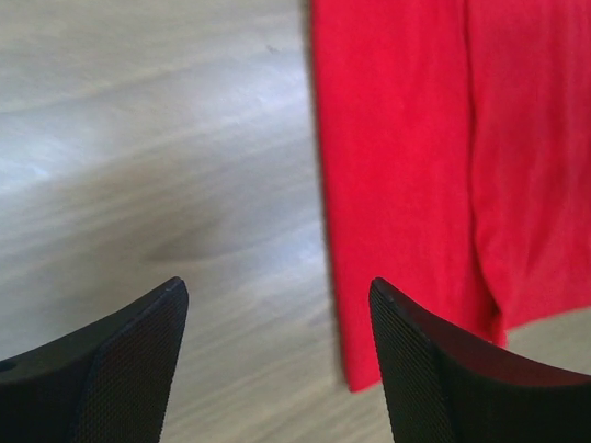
Checking: how far is the point at (224,433) from my camera right now?
Options: 0.429 m | 0.227 m
0.227 m
What's the spatial distance between the point at (220,296) and the point at (521,143)?
Options: 0.221 m | 0.366 m
0.221 m
Pick the nearer of the point at (220,296) and the point at (521,143).
Options: the point at (521,143) | the point at (220,296)
the point at (220,296)
What's the distance between the point at (523,268) and the point at (558,1)?
Options: 0.180 m | 0.107 m
0.180 m
How far does the camera sit from the point at (523,268)?
Options: 0.453 m | 0.301 m | 0.200 m
0.301 m
Please tell me the depth of the point at (478,282) as seen from the camera.
Options: 0.564 m | 0.288 m
0.288 m
The point at (333,273) from the point at (478,282), distance?
Options: 0.111 m | 0.226 m
0.111 m
